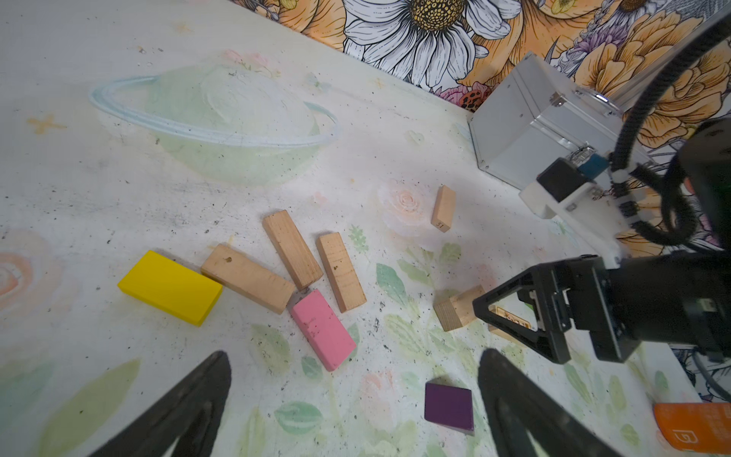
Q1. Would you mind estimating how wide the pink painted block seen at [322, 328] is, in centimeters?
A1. 3.1 centimeters

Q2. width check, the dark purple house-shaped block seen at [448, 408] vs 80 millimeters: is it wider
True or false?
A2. False

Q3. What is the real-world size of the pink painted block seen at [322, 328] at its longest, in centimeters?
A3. 6.3 centimeters

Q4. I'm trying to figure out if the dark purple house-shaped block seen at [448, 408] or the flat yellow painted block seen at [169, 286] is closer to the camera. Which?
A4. The flat yellow painted block

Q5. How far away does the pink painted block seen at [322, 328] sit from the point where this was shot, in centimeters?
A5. 22.5 centimeters

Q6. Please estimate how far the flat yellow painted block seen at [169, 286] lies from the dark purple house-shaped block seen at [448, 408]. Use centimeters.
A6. 25.6 centimeters

